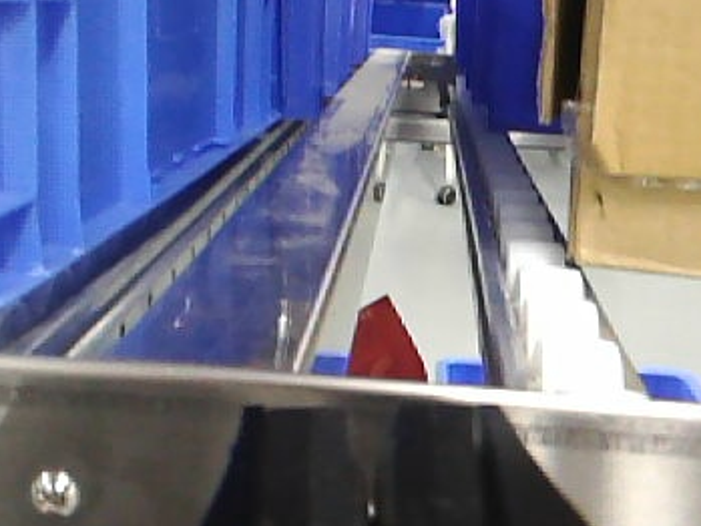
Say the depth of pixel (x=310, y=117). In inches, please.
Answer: Roughly 25.7 inches.
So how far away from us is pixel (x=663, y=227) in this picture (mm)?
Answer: Roughly 334 millimeters.
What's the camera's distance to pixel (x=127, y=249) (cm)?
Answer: Roughly 37.1 centimeters.
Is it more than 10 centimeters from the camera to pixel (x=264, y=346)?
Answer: Yes.
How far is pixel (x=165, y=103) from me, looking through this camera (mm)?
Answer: Roughly 405 millimeters.
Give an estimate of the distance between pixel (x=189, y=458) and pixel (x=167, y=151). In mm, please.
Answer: Roughly 228 millimeters.
